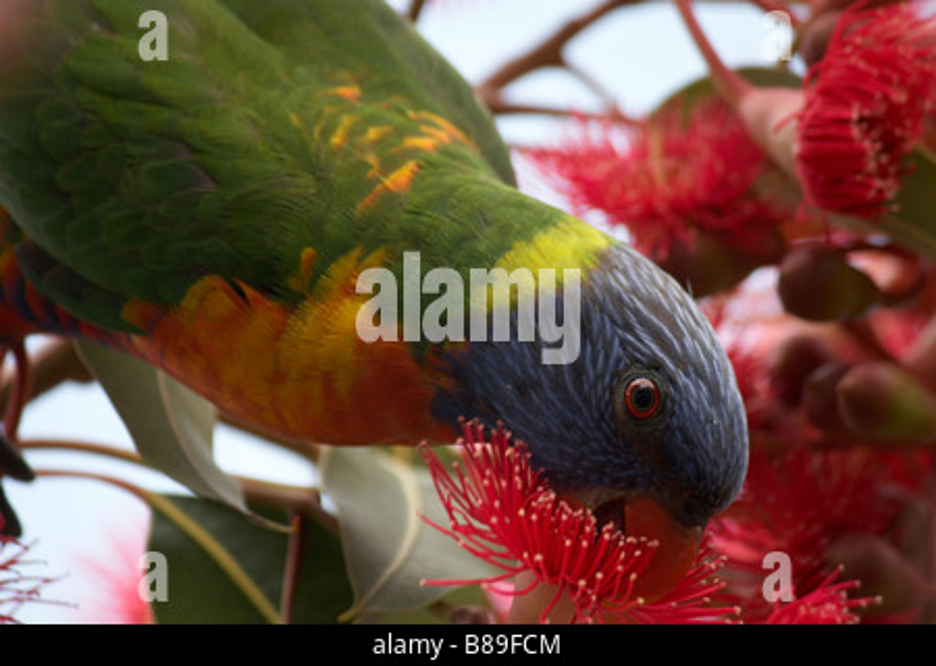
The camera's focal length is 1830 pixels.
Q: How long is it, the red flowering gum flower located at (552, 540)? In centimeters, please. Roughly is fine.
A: About 5 centimetres
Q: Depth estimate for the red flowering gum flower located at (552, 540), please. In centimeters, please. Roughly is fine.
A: About 27 centimetres
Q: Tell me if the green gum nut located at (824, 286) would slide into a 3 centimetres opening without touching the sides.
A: Yes
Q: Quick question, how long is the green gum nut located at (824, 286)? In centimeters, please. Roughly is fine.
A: About 2 centimetres
